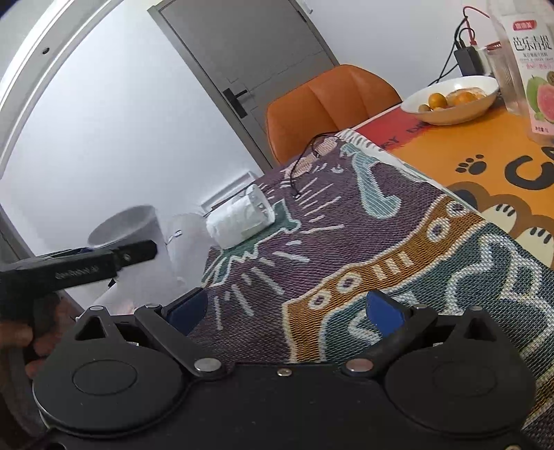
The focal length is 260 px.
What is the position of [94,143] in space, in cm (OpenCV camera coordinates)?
(-149.8, -69.1, 154.8)

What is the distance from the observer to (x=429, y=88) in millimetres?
408

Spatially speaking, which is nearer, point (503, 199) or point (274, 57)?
point (503, 199)

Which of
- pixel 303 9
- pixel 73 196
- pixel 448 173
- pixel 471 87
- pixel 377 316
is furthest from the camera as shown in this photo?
pixel 73 196

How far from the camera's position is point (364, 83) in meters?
0.730

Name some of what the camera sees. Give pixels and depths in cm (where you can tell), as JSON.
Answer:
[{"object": "cloth", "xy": [346, 242], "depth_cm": 25.4}, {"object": "black cable", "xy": [291, 178]}]

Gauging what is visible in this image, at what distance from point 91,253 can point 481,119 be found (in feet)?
1.664

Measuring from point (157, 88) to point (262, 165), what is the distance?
0.971m

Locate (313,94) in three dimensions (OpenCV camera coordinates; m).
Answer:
(0.100, -0.480, 0.813)

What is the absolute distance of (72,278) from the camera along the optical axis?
0.138 m

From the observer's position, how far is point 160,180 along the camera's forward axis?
5.805 feet

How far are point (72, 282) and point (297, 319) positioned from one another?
0.603 feet

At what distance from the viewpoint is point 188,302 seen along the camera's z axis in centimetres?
11.1

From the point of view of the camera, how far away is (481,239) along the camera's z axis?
0.474 feet

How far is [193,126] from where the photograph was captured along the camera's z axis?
5.325 feet

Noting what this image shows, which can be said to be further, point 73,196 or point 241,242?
point 73,196

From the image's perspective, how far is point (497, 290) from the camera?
0.118 meters

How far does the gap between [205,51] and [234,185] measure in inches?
39.55
